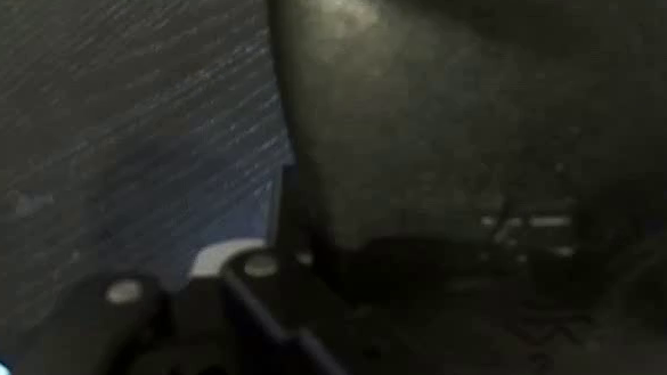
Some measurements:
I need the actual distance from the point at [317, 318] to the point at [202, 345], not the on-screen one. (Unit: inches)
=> Roughly 0.8 inches.
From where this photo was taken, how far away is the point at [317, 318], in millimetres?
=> Roughly 104 millimetres.
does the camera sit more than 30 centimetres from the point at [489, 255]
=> Nope.
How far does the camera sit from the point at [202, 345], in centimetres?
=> Roughly 11.5 centimetres.
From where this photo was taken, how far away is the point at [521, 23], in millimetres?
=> Roughly 114 millimetres.
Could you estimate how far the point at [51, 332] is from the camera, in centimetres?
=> Roughly 10.7 centimetres.
